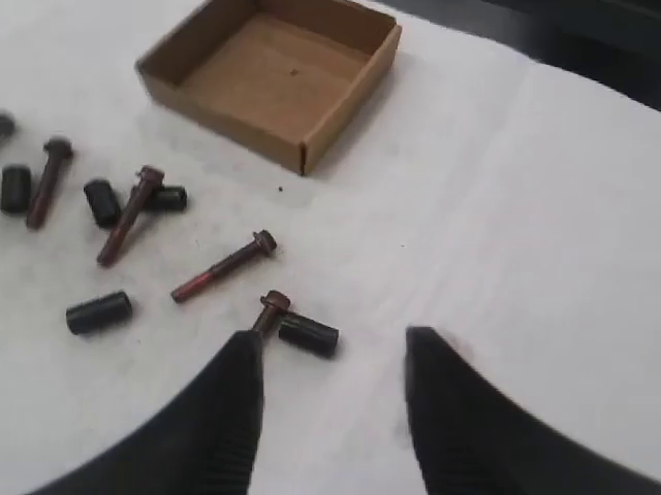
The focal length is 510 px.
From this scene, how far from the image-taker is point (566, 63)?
0.464 metres

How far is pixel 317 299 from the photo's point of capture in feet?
1.107

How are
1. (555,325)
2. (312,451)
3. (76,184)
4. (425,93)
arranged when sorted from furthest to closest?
(425,93), (76,184), (555,325), (312,451)

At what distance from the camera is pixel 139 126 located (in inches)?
16.10

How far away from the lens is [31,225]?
0.355 meters

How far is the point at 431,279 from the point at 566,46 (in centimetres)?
28.5

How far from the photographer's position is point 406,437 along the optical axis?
29.7 cm

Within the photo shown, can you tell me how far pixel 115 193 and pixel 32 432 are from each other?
16.5 cm

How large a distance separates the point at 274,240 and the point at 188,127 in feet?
0.435

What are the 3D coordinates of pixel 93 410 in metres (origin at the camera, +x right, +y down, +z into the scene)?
(-0.139, 0.108, 0.298)

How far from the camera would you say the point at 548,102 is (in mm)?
436

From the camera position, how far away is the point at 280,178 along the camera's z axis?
38.6 centimetres

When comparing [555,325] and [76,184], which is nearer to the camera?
[555,325]

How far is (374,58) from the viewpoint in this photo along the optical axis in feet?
1.297

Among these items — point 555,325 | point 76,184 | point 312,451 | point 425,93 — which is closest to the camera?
point 312,451

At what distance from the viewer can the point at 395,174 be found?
0.392 meters

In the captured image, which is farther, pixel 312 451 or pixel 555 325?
pixel 555 325

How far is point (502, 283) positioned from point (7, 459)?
0.318 metres

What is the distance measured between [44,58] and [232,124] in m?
0.203

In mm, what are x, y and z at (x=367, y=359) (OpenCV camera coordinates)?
(22, 84, 319)

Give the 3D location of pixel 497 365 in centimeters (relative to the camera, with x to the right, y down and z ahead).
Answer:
(10.4, 8.8, 32.0)

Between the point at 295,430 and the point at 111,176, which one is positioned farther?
the point at 111,176

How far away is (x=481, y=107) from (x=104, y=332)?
0.336 m
